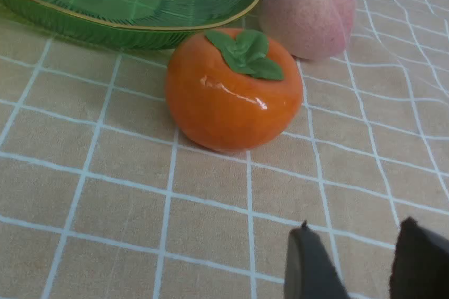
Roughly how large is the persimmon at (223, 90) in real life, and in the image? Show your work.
Physical size: about 8.2 cm
Edges: (165, 90), (302, 90)
Size in the image = 302 - 165 = 137 px
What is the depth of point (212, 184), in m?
0.281
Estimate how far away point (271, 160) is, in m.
0.310
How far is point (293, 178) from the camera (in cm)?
30.3
